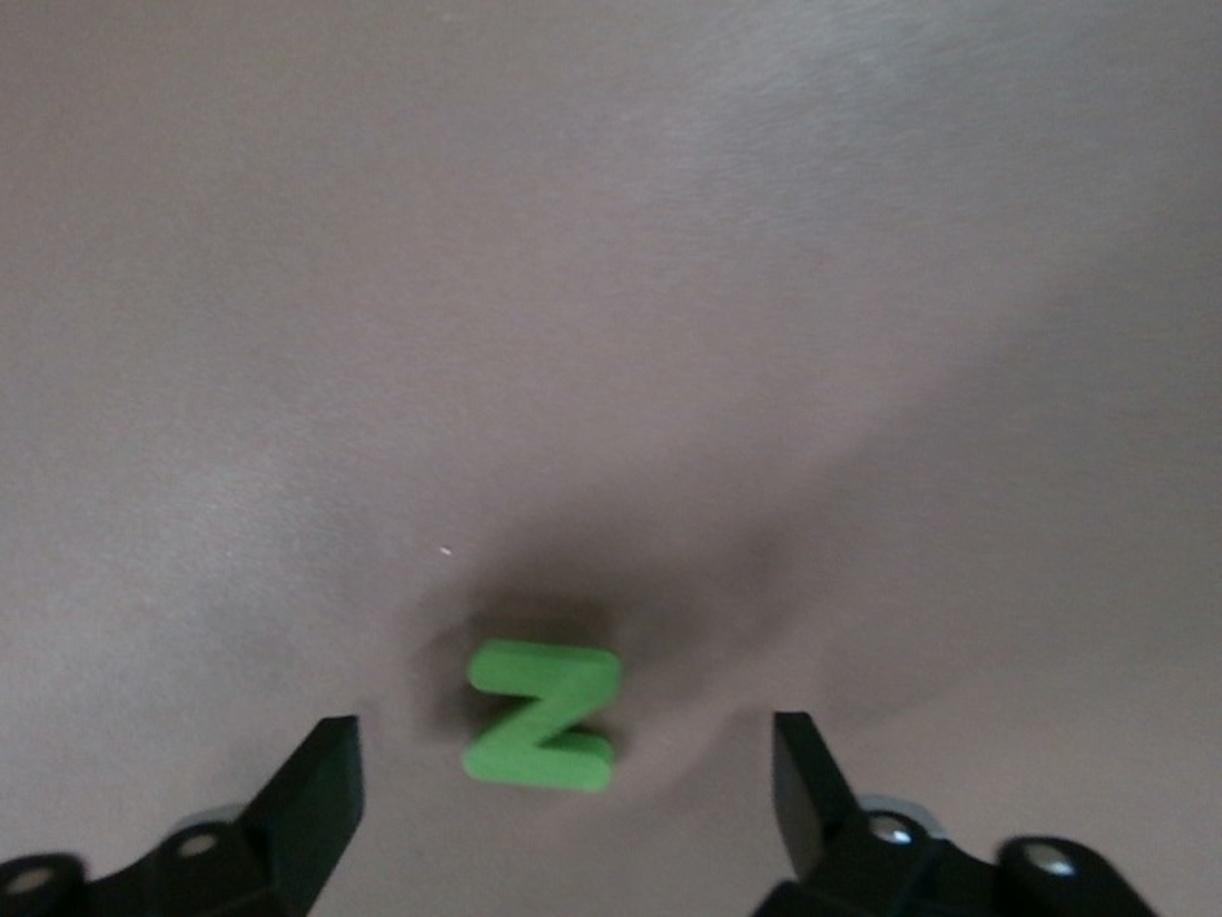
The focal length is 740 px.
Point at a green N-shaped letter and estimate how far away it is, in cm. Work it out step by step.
Location: (531, 749)
Edges: (534, 784), (546, 643)
Apparent span = √((546 − 534)² + (784 − 643)²) = 142 px
Real span ≈ 3.2 cm
Distance = focal length × real span / apparent span = 740 × 3.2 / 142 = 16.7 cm
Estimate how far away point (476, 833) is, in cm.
17.5
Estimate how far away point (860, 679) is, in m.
0.16
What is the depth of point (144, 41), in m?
0.15
